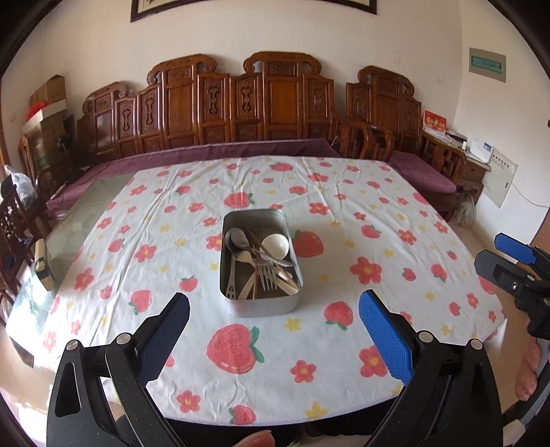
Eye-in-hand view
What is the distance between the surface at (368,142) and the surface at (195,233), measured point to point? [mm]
832 millimeters
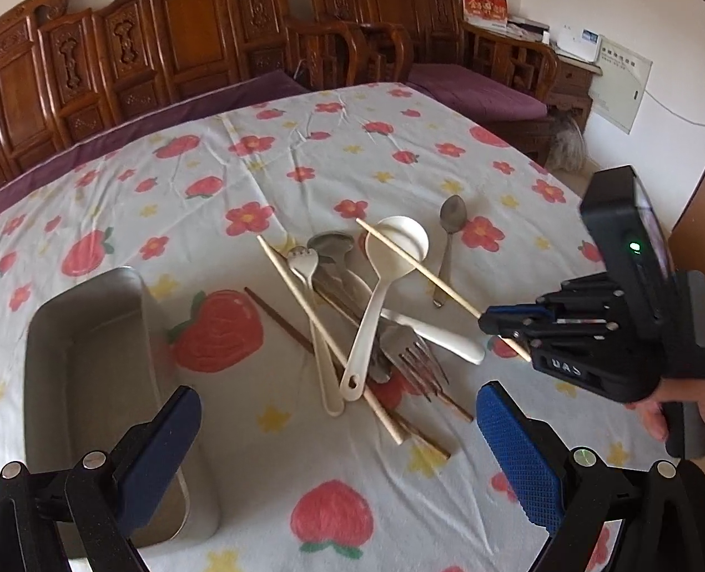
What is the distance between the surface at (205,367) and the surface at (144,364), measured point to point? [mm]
56 millimeters
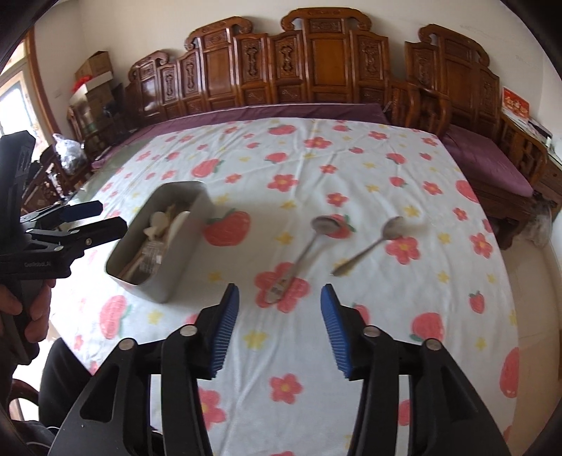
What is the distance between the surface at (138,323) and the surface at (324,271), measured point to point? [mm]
276 millimeters
